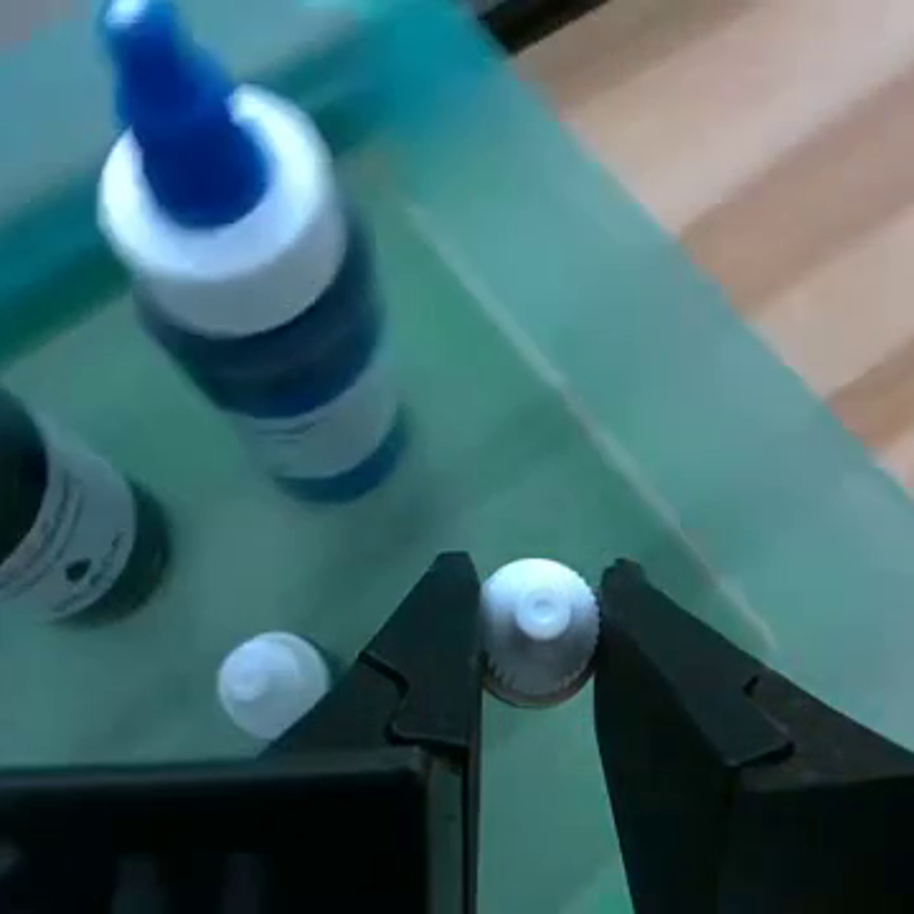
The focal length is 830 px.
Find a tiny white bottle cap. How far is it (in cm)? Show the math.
Position in the image: (536, 630)
Endpoints: (539, 559), (539, 707)
Span in the image = 707 − 559 = 148 px
Actual span ≈ 1.7 cm
Distance = focal length × actual span / span in the image = 830 × 1.7 / 148 = 9.5 cm
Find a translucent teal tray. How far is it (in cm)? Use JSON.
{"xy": [780, 519], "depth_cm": 18.7}
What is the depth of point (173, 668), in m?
0.17
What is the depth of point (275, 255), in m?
0.10
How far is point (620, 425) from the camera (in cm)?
19.2
